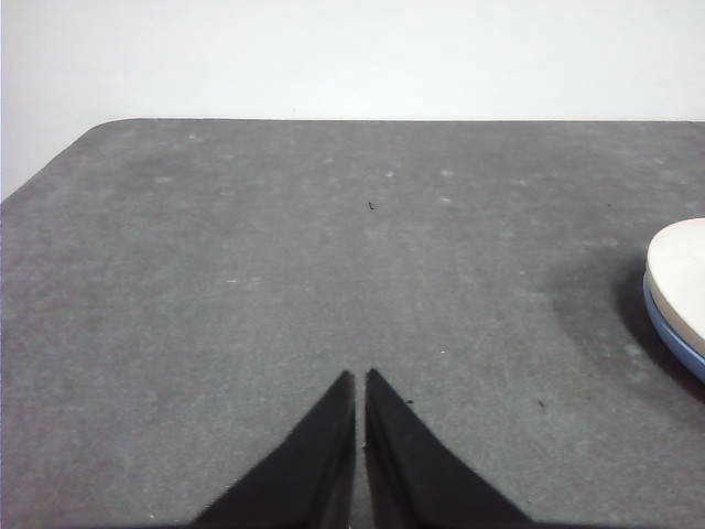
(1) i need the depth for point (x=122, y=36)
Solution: 0.630 m
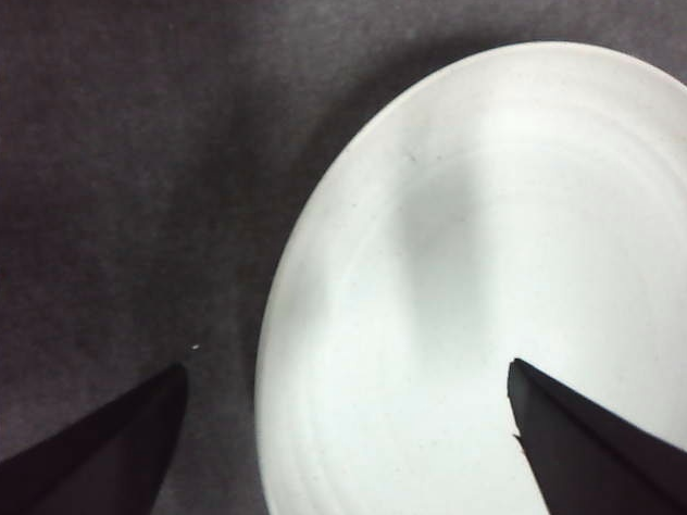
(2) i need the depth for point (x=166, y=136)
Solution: 0.144 m
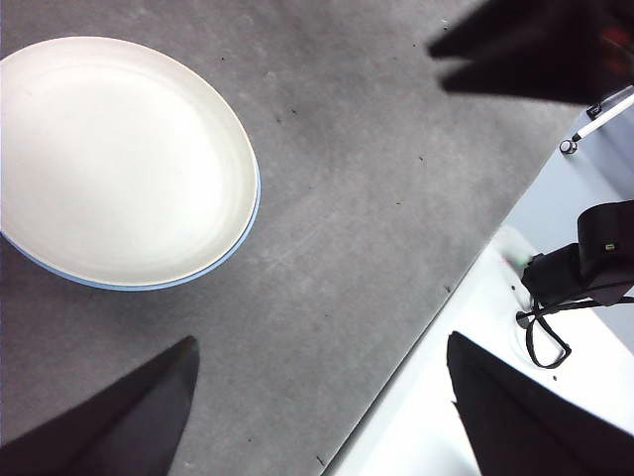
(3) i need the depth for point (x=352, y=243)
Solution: 0.445 m
